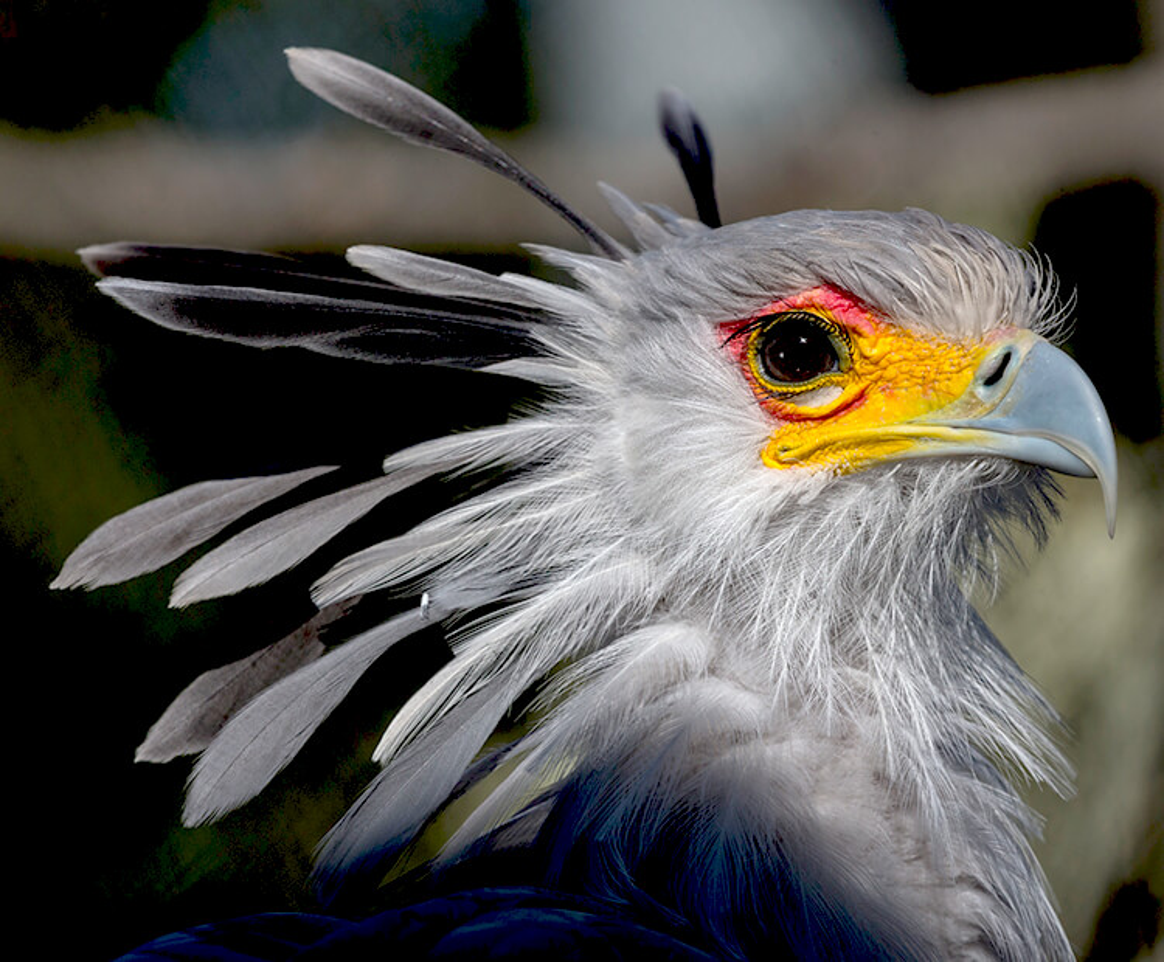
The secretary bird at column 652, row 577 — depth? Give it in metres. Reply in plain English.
The depth of the secretary bird at column 652, row 577 is 0.421 meters.
